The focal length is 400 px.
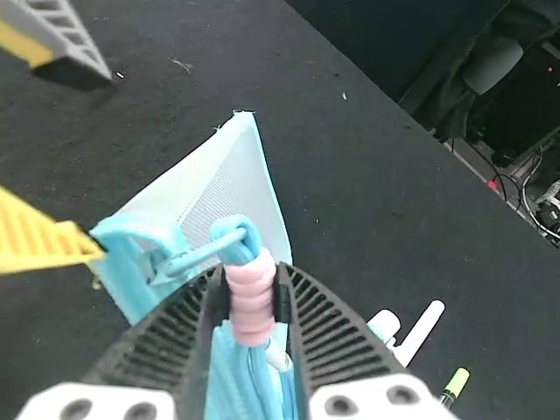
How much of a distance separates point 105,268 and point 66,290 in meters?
0.167

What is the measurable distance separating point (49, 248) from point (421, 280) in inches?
12.59

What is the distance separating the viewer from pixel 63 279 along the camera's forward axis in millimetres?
280

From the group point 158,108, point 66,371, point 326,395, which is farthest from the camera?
point 158,108

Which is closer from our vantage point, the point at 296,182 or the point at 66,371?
the point at 66,371

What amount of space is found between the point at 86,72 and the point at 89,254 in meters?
0.061

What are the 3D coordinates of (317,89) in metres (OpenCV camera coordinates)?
(0.046, -0.128, 0.435)

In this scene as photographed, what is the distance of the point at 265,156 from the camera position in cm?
37.6

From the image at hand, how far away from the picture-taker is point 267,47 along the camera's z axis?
0.446m

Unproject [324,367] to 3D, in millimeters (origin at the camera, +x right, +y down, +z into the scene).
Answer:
(10, 34, 85)

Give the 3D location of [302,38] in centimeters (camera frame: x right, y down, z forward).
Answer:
(3.2, -19.8, 46.9)

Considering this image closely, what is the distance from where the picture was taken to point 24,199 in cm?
30.0

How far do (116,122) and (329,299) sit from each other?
305 millimetres

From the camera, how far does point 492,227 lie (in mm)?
402

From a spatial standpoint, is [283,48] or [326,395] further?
[283,48]

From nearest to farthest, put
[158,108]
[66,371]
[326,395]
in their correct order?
[326,395] → [66,371] → [158,108]

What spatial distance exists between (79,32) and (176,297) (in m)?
0.085

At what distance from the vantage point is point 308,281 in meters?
0.120

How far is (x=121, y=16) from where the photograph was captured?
41.2cm

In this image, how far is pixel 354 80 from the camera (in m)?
0.456

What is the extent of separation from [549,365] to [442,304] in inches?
4.26

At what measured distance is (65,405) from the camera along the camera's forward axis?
0.070 metres

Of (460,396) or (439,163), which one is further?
(439,163)
